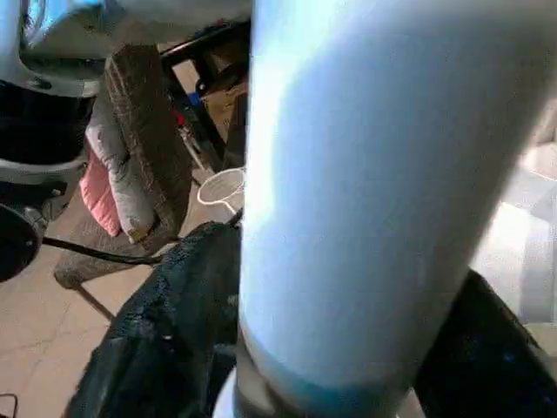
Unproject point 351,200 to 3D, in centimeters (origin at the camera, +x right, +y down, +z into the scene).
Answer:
(1.0, -0.1, 4.8)

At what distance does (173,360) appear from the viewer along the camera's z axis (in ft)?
0.200

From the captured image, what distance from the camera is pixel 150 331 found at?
61 millimetres

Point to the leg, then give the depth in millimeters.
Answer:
[174, 322], 64 millimeters

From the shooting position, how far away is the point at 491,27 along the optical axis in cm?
3.7

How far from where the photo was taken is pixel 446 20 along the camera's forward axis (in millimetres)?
37

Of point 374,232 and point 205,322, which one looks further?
point 205,322

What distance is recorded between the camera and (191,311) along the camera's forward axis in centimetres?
6.8

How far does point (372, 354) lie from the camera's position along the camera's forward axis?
6.1 centimetres

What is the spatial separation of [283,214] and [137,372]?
0.117ft

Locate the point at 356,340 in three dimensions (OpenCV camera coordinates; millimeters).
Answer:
(13, 22, 59)

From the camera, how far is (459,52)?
3.8 cm

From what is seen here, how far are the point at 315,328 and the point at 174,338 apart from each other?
1.00 inches

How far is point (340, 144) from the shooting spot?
0.149 feet

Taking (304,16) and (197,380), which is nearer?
(304,16)

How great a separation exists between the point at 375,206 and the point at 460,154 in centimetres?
1.3

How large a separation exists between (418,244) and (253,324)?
0.114ft
